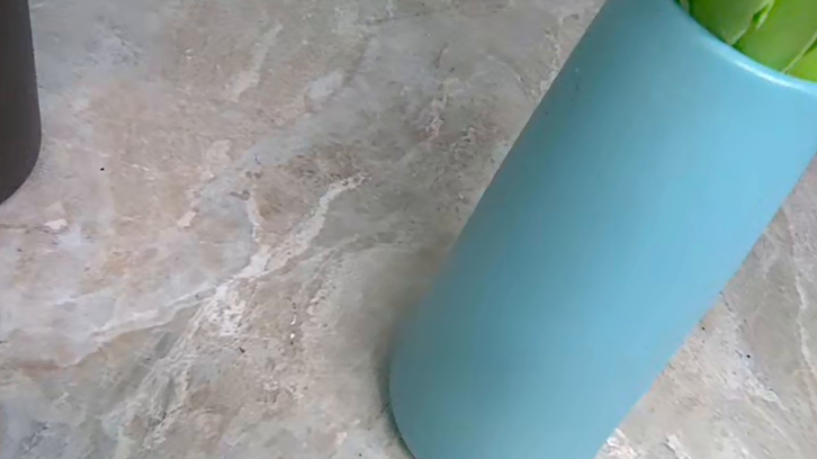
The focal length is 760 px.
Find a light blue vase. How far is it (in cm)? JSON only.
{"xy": [596, 251], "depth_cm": 23.7}
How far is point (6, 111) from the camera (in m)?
0.32
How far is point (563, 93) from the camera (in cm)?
24.0
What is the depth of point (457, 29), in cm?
55.8
